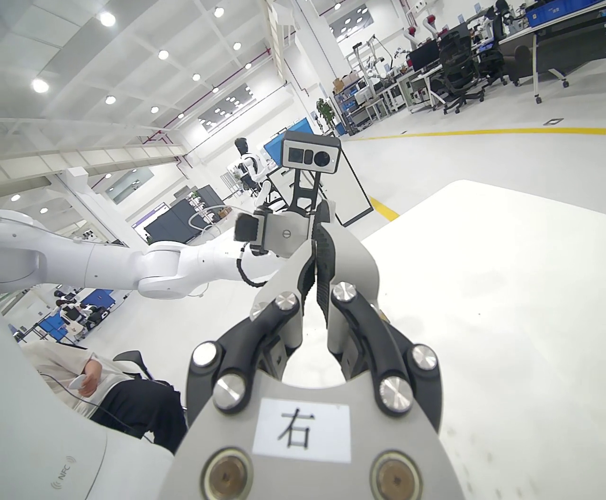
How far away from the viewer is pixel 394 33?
585.2 centimetres

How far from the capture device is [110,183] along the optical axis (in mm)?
5891

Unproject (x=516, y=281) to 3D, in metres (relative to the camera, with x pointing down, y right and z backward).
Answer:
(0.065, 0.292, -0.298)

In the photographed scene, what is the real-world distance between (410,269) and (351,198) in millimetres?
2026

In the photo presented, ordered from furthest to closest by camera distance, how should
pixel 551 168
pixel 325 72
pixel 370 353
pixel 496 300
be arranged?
pixel 325 72
pixel 551 168
pixel 496 300
pixel 370 353

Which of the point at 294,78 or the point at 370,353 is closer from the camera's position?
the point at 370,353

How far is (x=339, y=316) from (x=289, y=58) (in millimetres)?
8120

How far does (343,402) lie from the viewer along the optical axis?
0.205 ft

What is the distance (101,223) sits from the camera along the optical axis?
5021 mm

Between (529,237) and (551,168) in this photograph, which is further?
(551,168)

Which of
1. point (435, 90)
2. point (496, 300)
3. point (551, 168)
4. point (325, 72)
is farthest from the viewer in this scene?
point (325, 72)

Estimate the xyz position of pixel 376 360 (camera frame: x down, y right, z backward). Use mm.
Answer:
(40, 23, -71)

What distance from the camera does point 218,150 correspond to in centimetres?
674.0

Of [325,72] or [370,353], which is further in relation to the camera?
[325,72]

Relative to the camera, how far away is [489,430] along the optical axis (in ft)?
0.653

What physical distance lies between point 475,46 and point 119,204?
8.895 meters

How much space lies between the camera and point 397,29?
583.4cm

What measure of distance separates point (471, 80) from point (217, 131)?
6.251 metres

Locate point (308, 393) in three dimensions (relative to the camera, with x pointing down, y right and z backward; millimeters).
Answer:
(47, 1, -65)

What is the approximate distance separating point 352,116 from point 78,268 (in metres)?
7.191

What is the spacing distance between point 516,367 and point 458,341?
6.6 centimetres

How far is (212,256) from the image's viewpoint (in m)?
0.440

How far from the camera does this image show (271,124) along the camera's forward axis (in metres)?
6.723
